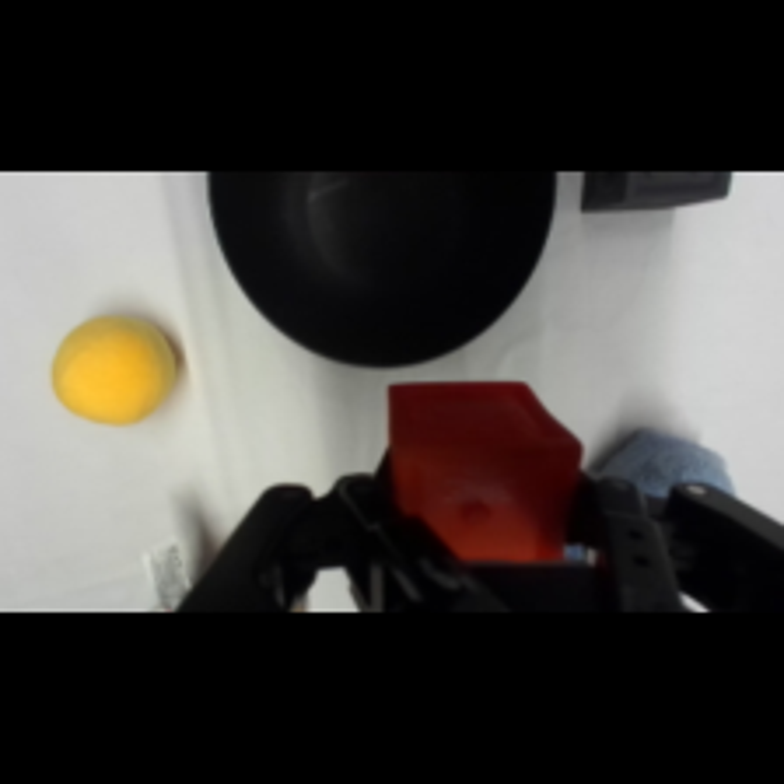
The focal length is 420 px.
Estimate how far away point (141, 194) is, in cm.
27.2
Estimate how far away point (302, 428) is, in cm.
32.0
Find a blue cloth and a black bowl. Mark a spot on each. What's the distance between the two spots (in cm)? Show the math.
Blue cloth: at (652, 460), depth ≈ 28.2 cm
Black bowl: at (358, 267), depth ≈ 28.5 cm
Offset across the image ≈ 23.5 cm
Depth offset = 28.5 - 28.2 = 0.3 cm
Straight-line distance = sqrt(offset across the image^2 + depth offset^2) = sqrt(23.5^2 + 0.3^2) = 23.5 cm
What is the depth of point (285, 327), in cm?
24.0
